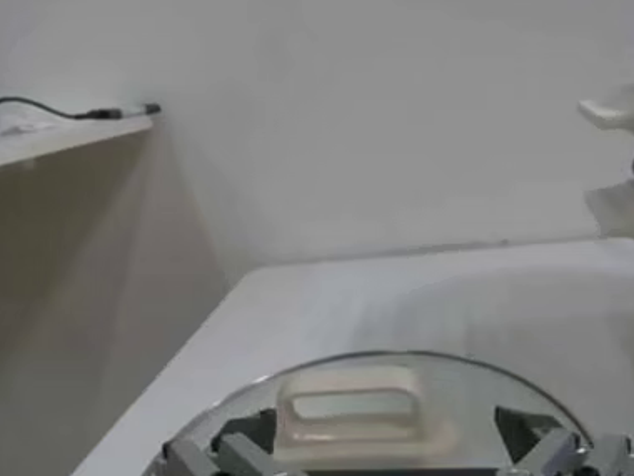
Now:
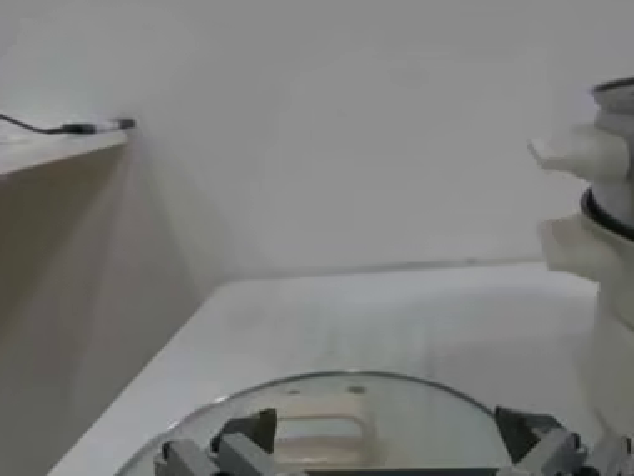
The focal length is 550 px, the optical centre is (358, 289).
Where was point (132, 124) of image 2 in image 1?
[157, 109]
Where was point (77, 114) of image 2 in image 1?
[102, 100]
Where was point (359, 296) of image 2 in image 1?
[390, 278]
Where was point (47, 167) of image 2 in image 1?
[73, 155]
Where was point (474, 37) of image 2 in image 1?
[505, 9]
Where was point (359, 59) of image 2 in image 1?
[386, 35]
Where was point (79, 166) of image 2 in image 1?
[104, 153]
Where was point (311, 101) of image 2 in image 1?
[337, 80]
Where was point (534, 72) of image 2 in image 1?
[568, 43]
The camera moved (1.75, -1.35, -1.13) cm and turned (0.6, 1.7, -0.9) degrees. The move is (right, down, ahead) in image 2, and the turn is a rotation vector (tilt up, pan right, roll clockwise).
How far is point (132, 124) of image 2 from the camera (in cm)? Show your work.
Match in image 1: (157, 109)
Lens distortion: small
With the camera's turn undone = (157, 109) rotated by (-0.6, -1.7, 0.9) degrees = (142, 110)
Shift in y = 110 − 124 = -14 px
Pixels from centre = 110 − 289 = -179 px
Depth = (focal length × move down − pixels from centre × move ahead) / shift = (550 × (-1.35) − (-179) × (-1.13)) / (-14) = (-742.5 − 202.27) / (-14) = -944.77 / (-14) = 67.5 cm
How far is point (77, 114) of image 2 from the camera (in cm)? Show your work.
Match in image 1: (102, 100)
Lens distortion: small
With the camera's turn undone = (102, 100) rotated by (-0.6, -1.7, 0.9) degrees = (86, 100)
Shift in y = 100 − 114 = -14 px
Pixels from centre = 100 − 289 = -189 px
Depth = (focal length × move down − pixels from centre × move ahead) / shift = (550 × (-1.35) − (-189) × (-1.13)) / (-14) = (-742.5 − 213.57) / (-14) = -956.07 / (-14) = 68.3 cm
